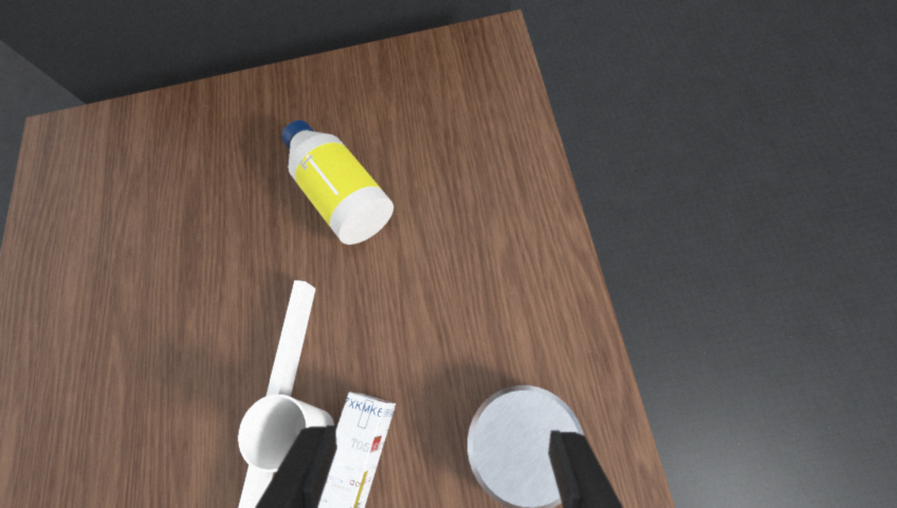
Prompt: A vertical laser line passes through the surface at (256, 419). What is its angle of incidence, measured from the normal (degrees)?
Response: 83

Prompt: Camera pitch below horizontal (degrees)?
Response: 70

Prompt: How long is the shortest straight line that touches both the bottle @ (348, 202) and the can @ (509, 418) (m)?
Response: 0.182

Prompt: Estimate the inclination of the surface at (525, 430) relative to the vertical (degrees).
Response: 90

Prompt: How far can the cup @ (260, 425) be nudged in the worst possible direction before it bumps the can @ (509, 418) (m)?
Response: 0.108

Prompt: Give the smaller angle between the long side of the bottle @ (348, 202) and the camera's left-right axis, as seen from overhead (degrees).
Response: 52

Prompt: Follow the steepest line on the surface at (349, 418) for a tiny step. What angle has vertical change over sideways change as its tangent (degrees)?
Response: 0

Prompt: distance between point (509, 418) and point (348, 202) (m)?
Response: 0.214

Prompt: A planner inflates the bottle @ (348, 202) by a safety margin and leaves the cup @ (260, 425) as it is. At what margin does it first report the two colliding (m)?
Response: 0.137

